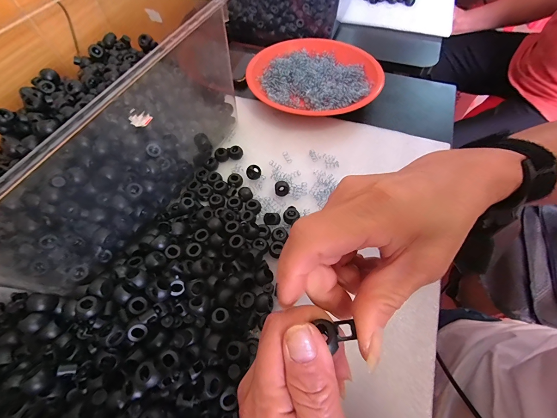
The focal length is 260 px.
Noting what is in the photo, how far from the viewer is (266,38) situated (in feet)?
1.62

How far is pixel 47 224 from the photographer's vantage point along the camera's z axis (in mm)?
245

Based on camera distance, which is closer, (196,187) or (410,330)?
(410,330)

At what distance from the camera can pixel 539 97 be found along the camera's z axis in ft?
2.12

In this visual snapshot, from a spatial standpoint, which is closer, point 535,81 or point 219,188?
point 219,188

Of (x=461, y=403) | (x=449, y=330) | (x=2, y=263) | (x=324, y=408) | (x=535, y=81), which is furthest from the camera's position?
(x=535, y=81)

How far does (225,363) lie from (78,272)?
0.15m

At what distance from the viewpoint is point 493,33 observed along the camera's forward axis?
2.759 feet

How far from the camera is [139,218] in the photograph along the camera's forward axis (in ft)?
0.86

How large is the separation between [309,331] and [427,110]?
1.275ft

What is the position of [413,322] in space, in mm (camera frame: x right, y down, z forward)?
(122, 102, 240)

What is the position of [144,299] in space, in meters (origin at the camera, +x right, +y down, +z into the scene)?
(-0.111, 0.075, 0.218)

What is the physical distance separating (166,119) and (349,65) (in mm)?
295

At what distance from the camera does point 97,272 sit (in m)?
0.24

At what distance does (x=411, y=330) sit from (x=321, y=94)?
311 millimetres

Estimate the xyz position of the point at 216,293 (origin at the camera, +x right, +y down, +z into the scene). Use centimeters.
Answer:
(-5.5, 7.5, 23.6)

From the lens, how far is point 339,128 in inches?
14.04

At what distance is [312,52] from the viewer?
1.445 feet

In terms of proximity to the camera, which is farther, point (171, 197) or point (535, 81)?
point (535, 81)

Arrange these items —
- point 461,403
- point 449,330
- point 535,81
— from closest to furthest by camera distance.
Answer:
point 461,403, point 449,330, point 535,81

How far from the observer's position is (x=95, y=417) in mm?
184

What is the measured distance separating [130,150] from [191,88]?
0.12 metres

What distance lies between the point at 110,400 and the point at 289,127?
331 millimetres
